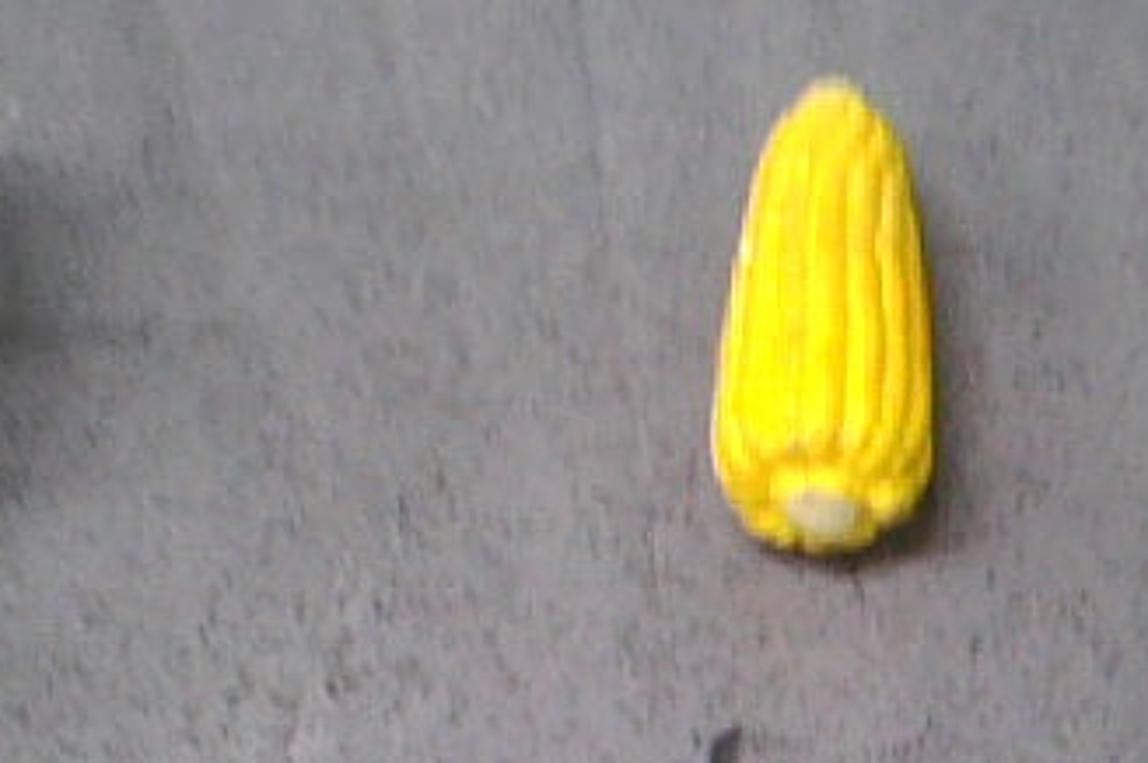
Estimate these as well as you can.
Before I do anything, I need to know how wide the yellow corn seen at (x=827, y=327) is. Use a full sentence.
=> The yellow corn seen at (x=827, y=327) measures 4.9 centimeters across.
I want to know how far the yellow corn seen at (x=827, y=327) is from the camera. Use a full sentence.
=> The depth at the yellow corn seen at (x=827, y=327) is 40.0 centimeters.
